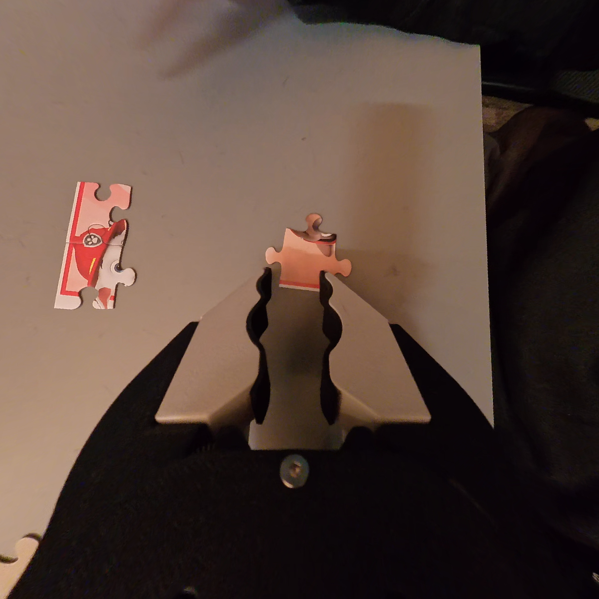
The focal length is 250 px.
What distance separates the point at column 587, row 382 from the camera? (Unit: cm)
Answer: 15.7 centimeters
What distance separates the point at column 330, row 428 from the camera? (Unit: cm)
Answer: 14.6 centimeters
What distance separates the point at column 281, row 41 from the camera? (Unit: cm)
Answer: 18.1 centimeters
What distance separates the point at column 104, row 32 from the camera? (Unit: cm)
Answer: 17.4 centimeters
